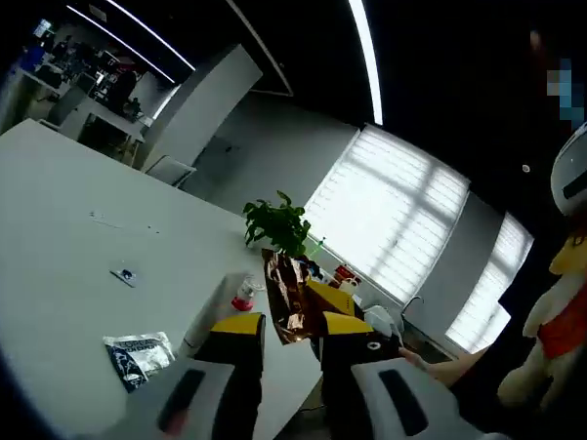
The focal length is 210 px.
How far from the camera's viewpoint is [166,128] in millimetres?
2151

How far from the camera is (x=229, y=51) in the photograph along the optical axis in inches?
84.13

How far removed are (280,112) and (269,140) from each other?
2.064 ft

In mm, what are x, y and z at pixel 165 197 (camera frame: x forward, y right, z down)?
(856, -619, -109)

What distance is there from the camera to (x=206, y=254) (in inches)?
26.32

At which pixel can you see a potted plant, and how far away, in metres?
(277, 223), 1.009 metres

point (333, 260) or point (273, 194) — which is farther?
point (273, 194)

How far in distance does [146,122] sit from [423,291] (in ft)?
19.834

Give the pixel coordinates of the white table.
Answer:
(44, 231)

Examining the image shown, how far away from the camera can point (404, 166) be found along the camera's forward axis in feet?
7.771

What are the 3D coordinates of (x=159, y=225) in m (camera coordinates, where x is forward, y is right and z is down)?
(0.586, -0.448, 0.019)

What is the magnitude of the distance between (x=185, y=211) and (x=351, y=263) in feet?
6.588

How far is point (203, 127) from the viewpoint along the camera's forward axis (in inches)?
102.93

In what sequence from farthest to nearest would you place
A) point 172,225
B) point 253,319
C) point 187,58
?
point 187,58 > point 172,225 > point 253,319

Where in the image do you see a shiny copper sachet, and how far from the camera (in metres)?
(286,298), 0.130 metres

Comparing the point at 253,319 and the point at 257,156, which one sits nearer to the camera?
the point at 253,319

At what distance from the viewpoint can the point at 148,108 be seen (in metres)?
3.883

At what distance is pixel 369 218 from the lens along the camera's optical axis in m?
2.428

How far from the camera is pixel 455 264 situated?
1827 mm

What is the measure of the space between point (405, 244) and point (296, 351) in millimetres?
2169
